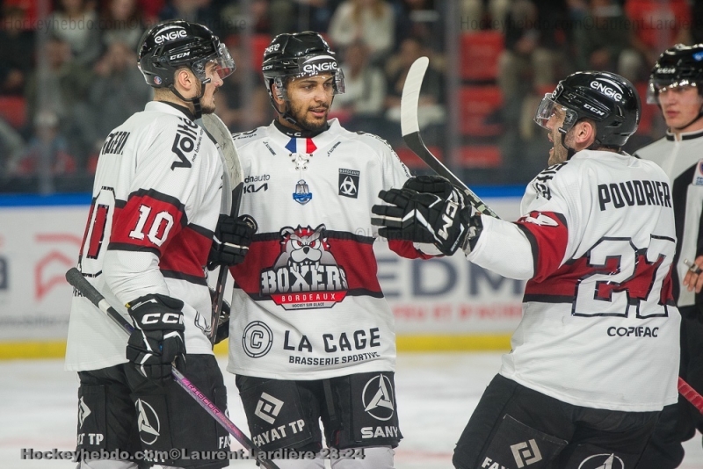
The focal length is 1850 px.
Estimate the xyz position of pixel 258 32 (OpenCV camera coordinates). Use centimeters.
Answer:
(-66, -145, 1326)

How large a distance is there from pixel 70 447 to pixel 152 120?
11.4ft

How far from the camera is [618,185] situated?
4.60 m

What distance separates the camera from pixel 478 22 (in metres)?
13.5

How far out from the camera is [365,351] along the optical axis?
5340 mm

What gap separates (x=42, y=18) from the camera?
1257 cm

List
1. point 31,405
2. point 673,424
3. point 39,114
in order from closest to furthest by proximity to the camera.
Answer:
point 673,424 < point 31,405 < point 39,114

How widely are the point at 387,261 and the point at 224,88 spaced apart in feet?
5.86

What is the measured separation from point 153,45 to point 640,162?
4.56 ft

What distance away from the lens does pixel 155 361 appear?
4453 millimetres

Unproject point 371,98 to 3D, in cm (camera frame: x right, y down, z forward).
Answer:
(14, -99, 1345)

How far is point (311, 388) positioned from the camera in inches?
210

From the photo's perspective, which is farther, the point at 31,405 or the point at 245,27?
the point at 245,27

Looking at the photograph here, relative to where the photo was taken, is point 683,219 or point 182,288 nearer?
point 182,288

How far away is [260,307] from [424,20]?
8.14m

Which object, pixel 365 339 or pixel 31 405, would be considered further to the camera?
pixel 31 405

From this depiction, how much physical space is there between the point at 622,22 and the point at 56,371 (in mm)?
5025

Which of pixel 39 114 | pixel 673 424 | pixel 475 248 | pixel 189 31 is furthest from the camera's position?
pixel 39 114

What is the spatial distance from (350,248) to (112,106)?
7.52 meters

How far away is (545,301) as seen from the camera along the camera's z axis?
186 inches

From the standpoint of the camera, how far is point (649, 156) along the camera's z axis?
6945 millimetres

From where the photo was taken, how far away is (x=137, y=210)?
15.0 feet

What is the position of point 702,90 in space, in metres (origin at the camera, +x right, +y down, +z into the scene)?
(1.27, -0.52, 6.70)
